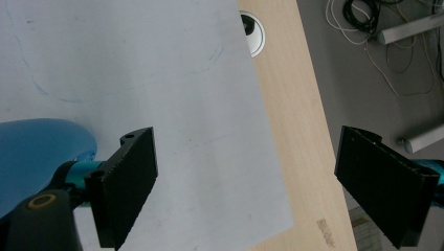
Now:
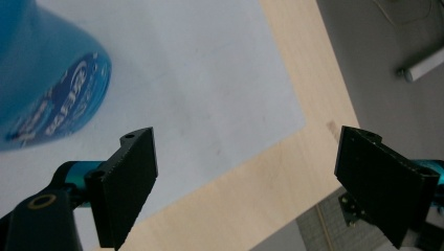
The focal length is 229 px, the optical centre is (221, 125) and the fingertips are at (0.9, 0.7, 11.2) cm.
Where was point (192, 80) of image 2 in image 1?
[180, 169]
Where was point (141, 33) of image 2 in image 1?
[136, 119]
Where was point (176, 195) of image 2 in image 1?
out of view
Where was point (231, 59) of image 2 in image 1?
[225, 151]
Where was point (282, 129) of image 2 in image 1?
[268, 228]
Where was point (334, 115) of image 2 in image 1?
[326, 213]
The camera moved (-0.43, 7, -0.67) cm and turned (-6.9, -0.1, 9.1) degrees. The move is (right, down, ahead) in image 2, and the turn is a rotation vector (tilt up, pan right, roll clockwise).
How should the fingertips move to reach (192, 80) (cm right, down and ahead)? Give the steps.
In image 1: (180, 169)
Lens distortion: small
Without the rotation = (180, 169) rotated by (6.9, 0.1, -9.1) degrees = (186, 147)
Disparity in y = 147 − 80 = 67 px
Pixels from centre = 147 − 125 = 22 px
Depth = (focal length × move down − pixels from centre × move ahead) ÷ disparity = (229 × 7 − 22 × (-0.67)) ÷ 67 = (1603 − (-14.74)) ÷ 67 = 1617.74 ÷ 67 = 24.1 cm
Right of the camera = (x − centre x) × depth ÷ focal length = (192 − 221) × 24.1 ÷ 229 = -3.1 cm
Down from the camera = (y − centre y) × depth ÷ focal length = (80 − 125) × 24.1 ÷ 229 = -4.7 cm
Offset = (right, down, depth) − fingertips = (-3.1, -4.7, 24.1) − (0.9, 0.7, 11.2) = (-4.0, -5.4, 12.9) cm
Would closing now pinch that exact spot? no
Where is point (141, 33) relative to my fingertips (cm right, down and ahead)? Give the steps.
In image 1: (136, 119)
Lens distortion: small
Without the rotation = (136, 119) rotated by (6.9, 0.1, -9.1) degrees = (134, 105)
Disparity in y = 105 − 33 = 72 px
Pixels from centre = 105 − 125 = -20 px
Depth = (focal length × move down − pixels from centre × move ahead) ÷ disparity = (229 × 7 − (-20) × (-0.67)) ÷ 72 = (1603 − 13.4) ÷ 72 = 1589.6 ÷ 72 = 22.1 cm
Right of the camera = (x − centre x) × depth ÷ focal length = (141 − 221) × 22.1 ÷ 229 = -7.7 cm
Down from the camera = (y − centre y) × depth ÷ focal length = (33 − 125) × 22.1 ÷ 229 = -8.9 cm
Offset = (right, down, depth) − fingertips = (-7.7, -8.9, 22.1) − (0.9, 0.7, 11.2) = (-8.6, -9.6, 10.9) cm
Would closing now pinch that exact spot? no
